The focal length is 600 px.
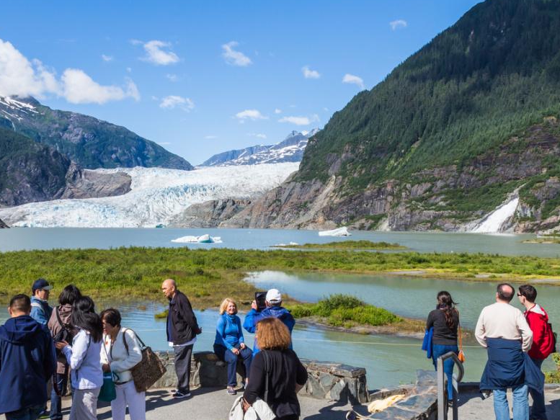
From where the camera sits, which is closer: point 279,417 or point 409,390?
point 279,417

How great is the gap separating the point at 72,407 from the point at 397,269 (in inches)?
1648

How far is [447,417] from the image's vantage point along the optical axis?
8198 millimetres

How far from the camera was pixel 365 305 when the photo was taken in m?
25.1

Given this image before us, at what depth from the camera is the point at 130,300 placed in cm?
2798

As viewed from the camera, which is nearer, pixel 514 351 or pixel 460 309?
pixel 514 351

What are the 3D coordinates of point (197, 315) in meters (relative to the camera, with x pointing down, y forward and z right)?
(4.22, 23.88, -3.33)

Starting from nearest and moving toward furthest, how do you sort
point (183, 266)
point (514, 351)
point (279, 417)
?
point (279, 417) < point (514, 351) < point (183, 266)

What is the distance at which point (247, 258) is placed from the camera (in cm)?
5160

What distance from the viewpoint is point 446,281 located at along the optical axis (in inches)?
1502

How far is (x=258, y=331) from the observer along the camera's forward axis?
18.5 feet

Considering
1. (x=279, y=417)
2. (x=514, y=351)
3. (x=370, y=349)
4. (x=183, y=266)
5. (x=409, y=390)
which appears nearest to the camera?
(x=279, y=417)

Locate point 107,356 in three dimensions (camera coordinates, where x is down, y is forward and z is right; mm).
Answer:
(1653, 6678, -1936)

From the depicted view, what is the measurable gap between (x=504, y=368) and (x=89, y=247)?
69824mm

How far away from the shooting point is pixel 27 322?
6.11m

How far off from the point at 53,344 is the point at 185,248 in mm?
55855

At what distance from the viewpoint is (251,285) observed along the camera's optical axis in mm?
33142

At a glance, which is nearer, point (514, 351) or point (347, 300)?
point (514, 351)

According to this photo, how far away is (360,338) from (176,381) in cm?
1080

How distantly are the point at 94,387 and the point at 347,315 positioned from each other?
1751 centimetres

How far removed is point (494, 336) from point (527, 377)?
0.94 metres

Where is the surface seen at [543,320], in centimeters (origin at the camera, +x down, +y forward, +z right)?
(148, 808, 353)

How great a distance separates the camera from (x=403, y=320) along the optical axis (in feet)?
74.8
